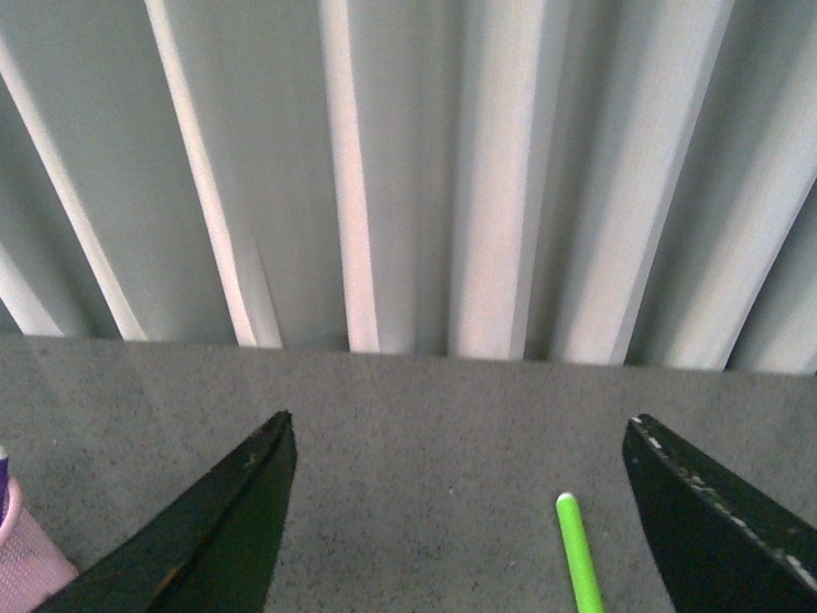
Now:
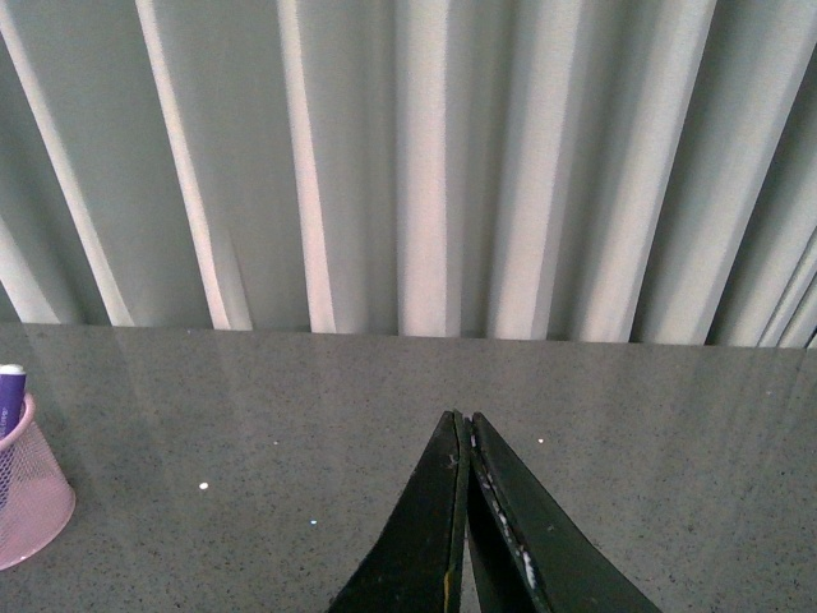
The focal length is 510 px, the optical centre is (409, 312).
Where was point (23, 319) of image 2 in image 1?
[23, 331]
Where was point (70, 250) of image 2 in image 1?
[71, 253]
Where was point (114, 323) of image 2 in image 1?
[125, 337]
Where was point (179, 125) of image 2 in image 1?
[192, 113]
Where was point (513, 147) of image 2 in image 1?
[611, 140]
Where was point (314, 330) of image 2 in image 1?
[354, 349]
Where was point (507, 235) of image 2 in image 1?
[591, 246]
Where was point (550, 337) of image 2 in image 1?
[628, 363]
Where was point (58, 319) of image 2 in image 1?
[61, 332]
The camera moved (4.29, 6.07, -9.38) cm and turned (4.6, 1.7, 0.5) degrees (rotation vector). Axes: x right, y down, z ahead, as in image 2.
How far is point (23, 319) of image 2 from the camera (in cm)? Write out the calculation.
Same point in image 1: (23, 331)
Lens distortion: small
With the camera's turn undone = (23, 331) rotated by (-4.6, -1.7, -0.5) degrees = (-4, 377)
Disparity in y = 377 - 319 = 58 px
Pixels from centre = 377 - 312 = 65 px
Depth = (focal length · move down - pixels from centre · move ahead) / disparity = (510 · 6.07 - 65 · (-9.38)) / 58 = (3095.7 - (-609.7)) / 58 = 3705.4 / 58 = 63.9 cm
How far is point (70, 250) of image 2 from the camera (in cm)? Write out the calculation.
Same point in image 1: (71, 253)
Lens distortion: small
With the camera's turn undone = (71, 253) rotated by (-4.6, -1.7, -0.5) degrees = (51, 296)
Disparity in y = 296 - 250 = 46 px
Pixels from centre = 296 - 312 = -16 px
Depth = (focal length · move down - pixels from centre · move ahead) / disparity = (510 · 6.07 - (-16) · (-9.38)) / 46 = (3095.7 - 150.08) / 46 = 2945.62 / 46 = 64.0 cm
